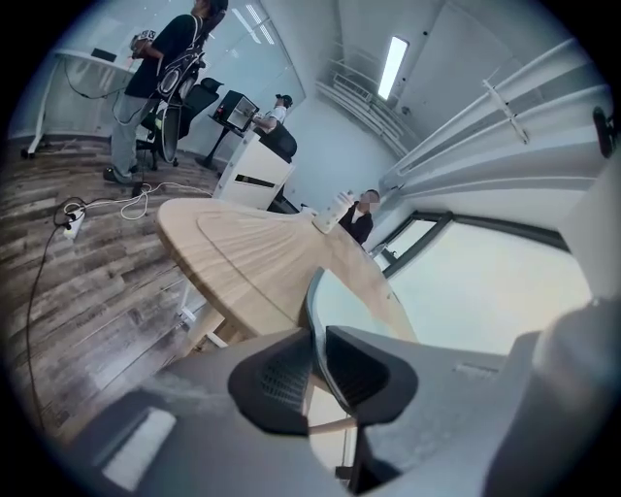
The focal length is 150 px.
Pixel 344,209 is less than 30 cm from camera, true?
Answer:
no
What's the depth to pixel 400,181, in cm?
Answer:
222.0 cm
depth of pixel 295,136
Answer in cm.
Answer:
295.1 cm
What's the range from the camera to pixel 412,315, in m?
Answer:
0.977 m
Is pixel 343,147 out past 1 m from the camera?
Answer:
yes
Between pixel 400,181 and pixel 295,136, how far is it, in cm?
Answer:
256.6 cm
